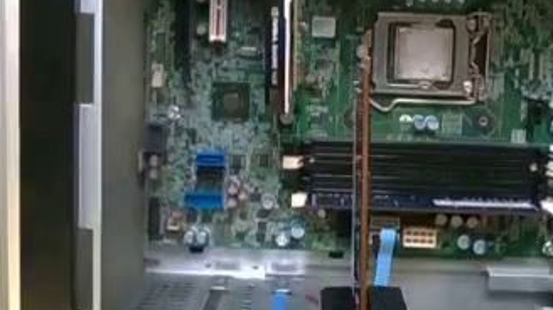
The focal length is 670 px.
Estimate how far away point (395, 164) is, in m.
0.38
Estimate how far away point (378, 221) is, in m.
0.38
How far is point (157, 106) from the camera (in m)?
0.39
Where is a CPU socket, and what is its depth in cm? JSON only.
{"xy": [424, 51], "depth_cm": 37.8}
